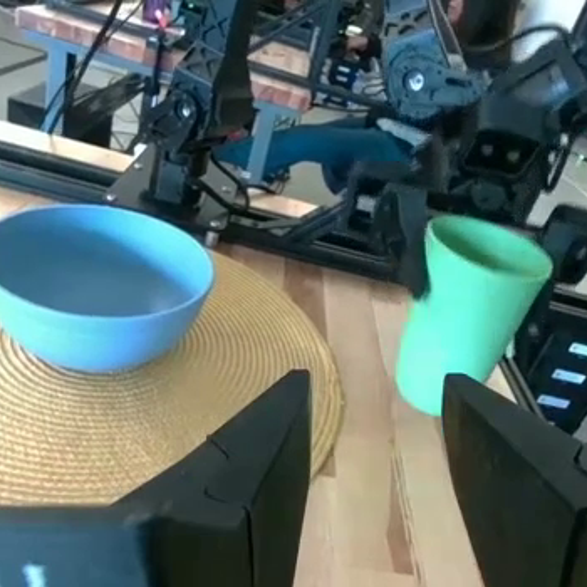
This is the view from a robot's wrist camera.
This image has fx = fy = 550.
To reach the blue bowl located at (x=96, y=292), the hand has to go left.
From the hand's current position, the cup is to the right.
